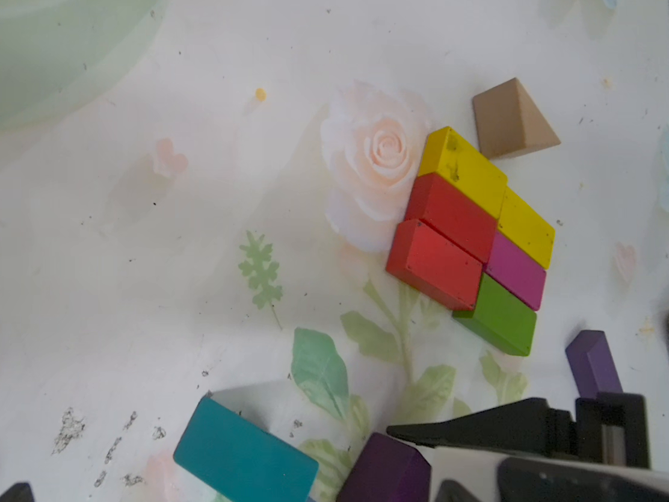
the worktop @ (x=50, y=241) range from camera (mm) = 139
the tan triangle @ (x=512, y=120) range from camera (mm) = 299
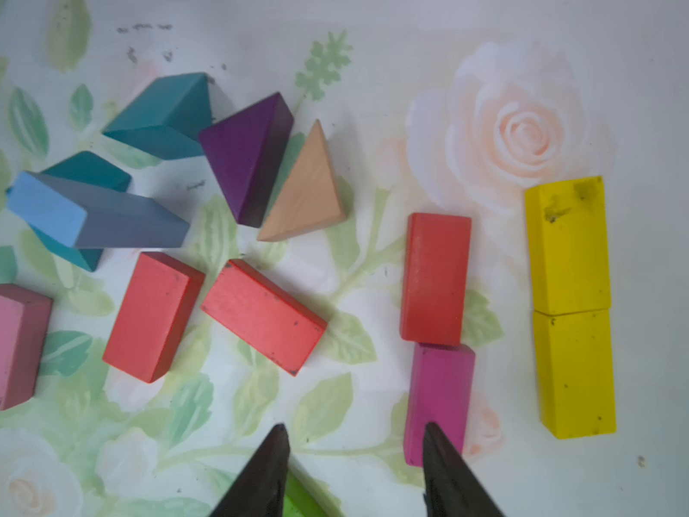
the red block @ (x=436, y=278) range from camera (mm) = 142
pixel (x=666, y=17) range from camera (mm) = 143
